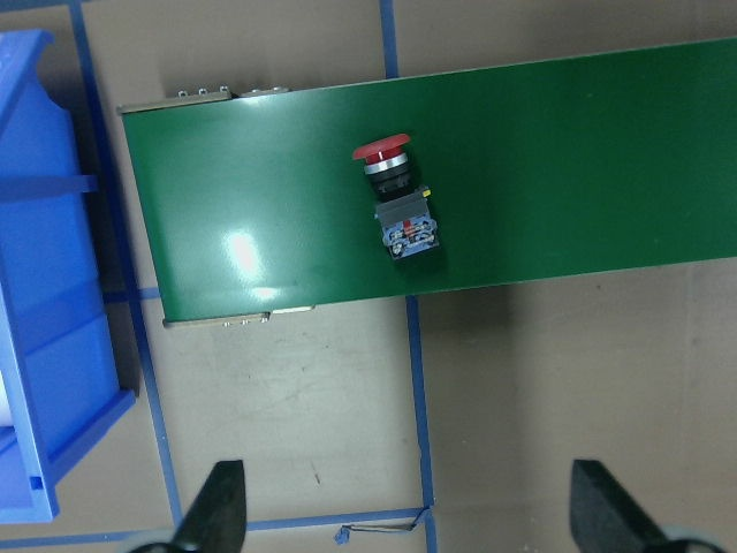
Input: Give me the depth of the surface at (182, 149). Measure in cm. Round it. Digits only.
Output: 37
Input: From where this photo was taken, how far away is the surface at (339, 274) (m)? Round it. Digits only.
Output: 0.38
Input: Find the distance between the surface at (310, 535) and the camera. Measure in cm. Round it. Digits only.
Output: 51
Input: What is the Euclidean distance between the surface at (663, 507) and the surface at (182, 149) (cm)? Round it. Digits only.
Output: 53
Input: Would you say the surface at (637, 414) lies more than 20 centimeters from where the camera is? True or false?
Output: true
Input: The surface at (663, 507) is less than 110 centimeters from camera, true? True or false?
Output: true
